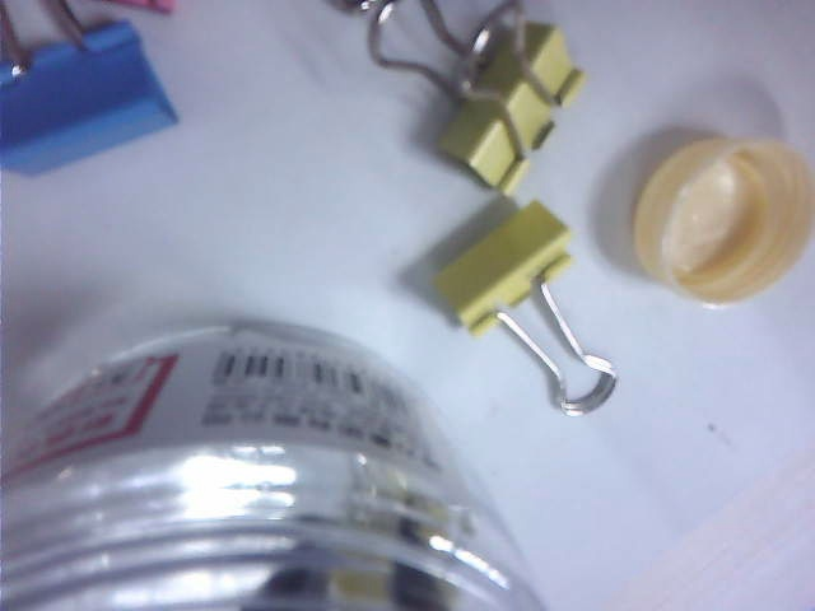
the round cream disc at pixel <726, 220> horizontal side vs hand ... Right.
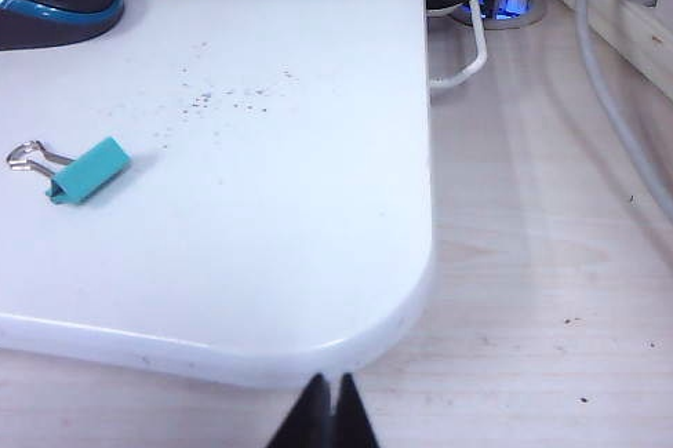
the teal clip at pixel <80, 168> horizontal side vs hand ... Left.
